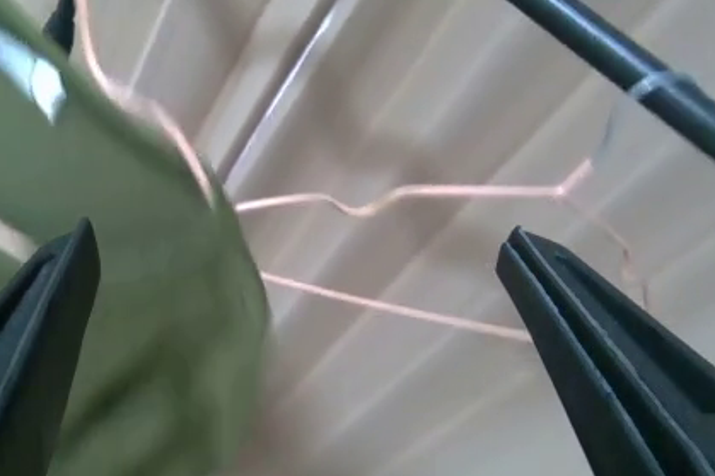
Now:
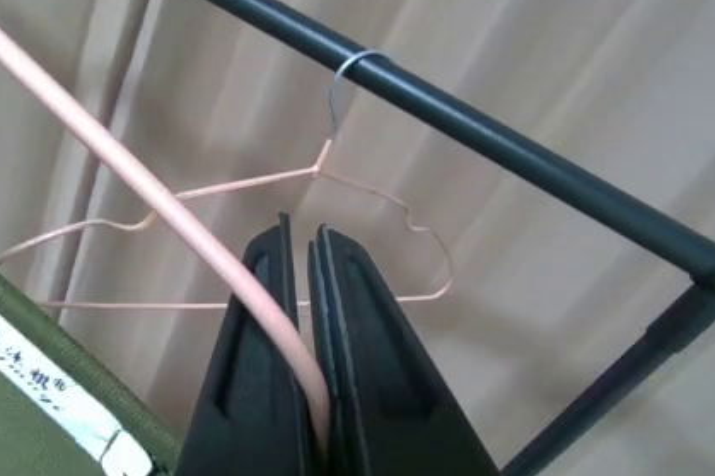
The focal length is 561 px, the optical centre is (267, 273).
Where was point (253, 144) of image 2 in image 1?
[427, 143]
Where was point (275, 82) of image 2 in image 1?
[472, 84]
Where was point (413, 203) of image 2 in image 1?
[587, 244]
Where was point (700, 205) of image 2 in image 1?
out of view
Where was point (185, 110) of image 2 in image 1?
[363, 93]
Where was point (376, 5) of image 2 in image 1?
[616, 24]
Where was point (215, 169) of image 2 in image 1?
[377, 161]
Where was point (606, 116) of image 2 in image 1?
out of view
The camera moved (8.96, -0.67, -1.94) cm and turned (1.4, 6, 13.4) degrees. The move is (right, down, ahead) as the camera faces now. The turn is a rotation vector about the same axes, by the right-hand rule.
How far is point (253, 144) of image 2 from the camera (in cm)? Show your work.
Same point in image 1: (427, 143)
Lens distortion: small
Corrected for the turn = (427, 143) rotated by (-1.4, -6, -13.4) degrees = (333, 134)
Disparity in x = 333 − 253 = 80 px
Pixels from centre = 333 − 267 = 66 px
Depth = (focal length × move right − pixels from centre × move ahead) ÷ disparity = (561 × 8.96 − 66 × (-1.94)) ÷ 80 = (5026.56 − (-128.04)) ÷ 80 = 5154.6 ÷ 80 = 64.4 cm
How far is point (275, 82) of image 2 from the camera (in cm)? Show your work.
Same point in image 1: (472, 84)
Lens distortion: small
Corrected for the turn = (472, 84) rotated by (-1.4, -6, -13.4) degrees = (361, 70)
Disparity in x = 361 − 275 = 86 px
Pixels from centre = 361 − 267 = 94 px
Depth = (focal length × move right − pixels from centre × move ahead) ÷ disparity = (561 × 8.96 − 94 × (-1.94)) ÷ 86 = (5026.56 − (-182.36)) ÷ 86 = 5208.92 ÷ 86 = 60.6 cm
